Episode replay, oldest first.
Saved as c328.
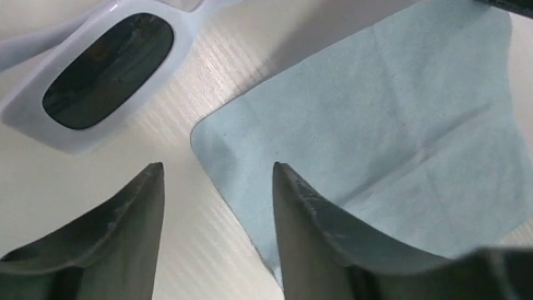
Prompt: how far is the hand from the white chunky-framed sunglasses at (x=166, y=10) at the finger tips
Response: 0.058m

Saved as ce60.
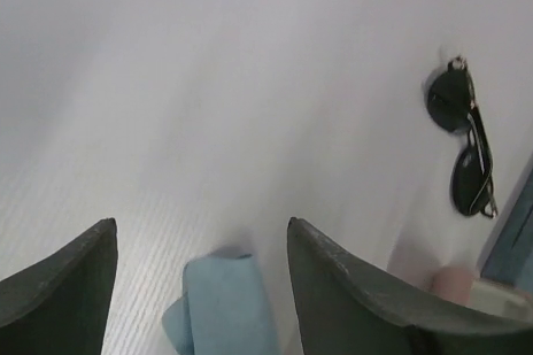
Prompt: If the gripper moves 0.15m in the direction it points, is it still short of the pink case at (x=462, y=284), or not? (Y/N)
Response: N

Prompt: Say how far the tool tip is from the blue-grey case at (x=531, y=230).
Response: 0.408m

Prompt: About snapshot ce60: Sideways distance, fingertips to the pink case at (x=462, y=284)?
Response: Right 0.201m

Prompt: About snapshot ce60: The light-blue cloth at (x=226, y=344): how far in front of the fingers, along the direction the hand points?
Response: 0.022m

